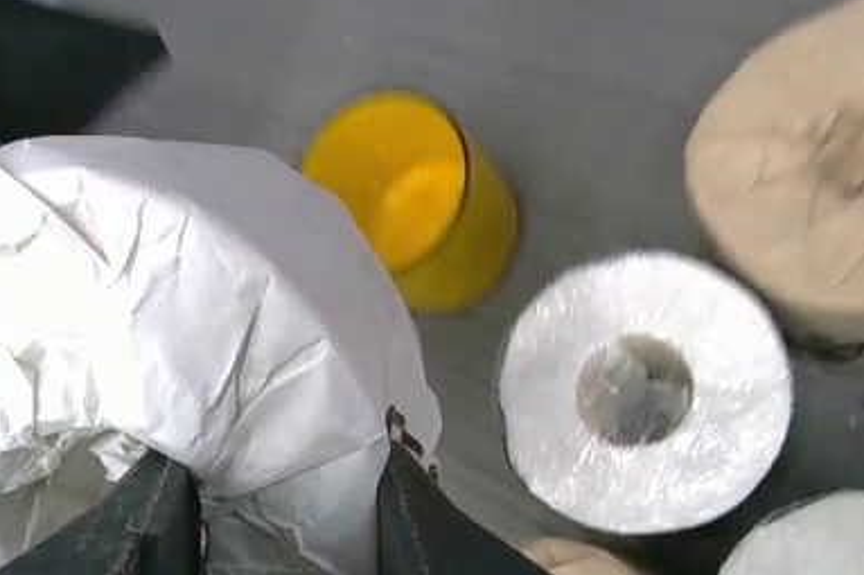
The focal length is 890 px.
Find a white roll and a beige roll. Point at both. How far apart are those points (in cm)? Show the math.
White roll: pixel (646, 388), depth ≈ 30.2 cm
Beige roll: pixel (856, 158), depth ≈ 27.8 cm
Gap in the image plane ≈ 9.4 cm
Depth gap = 30.2 − 27.8 = 2.4 cm
Straight-line distance = √(gap in the image plane² + depth gap²) = √(9.4² + 2.4²) = 9.7 cm
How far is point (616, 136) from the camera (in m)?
0.418
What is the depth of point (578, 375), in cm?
31.2
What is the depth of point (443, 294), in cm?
41.9
